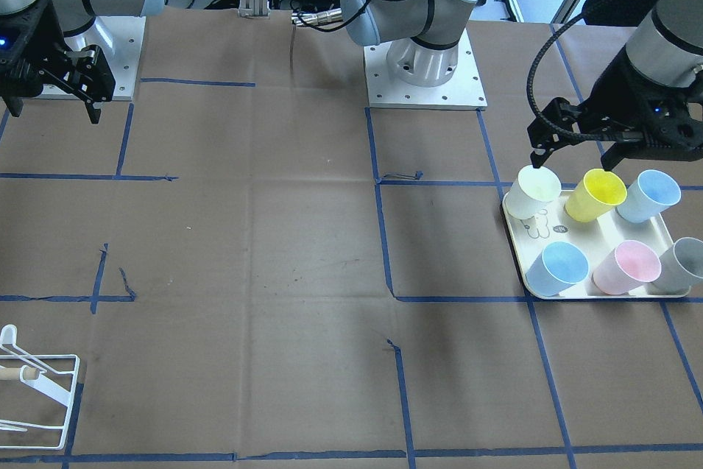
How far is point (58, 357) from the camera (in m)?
0.79
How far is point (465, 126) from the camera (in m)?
1.06
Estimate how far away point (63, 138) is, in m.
1.00
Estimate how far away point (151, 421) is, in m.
0.75
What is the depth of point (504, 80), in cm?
114.2
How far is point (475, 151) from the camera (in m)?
1.04
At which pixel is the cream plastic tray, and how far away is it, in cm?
(595, 236), 94.3 cm
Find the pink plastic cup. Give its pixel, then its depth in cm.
(632, 264), 87.4 cm
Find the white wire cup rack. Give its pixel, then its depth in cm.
(1, 414), 74.5 cm
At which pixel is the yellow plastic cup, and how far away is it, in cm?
(597, 193), 93.1 cm
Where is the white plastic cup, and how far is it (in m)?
(534, 187), 0.943 m
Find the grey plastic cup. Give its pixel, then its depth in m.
(690, 261), 0.879 m
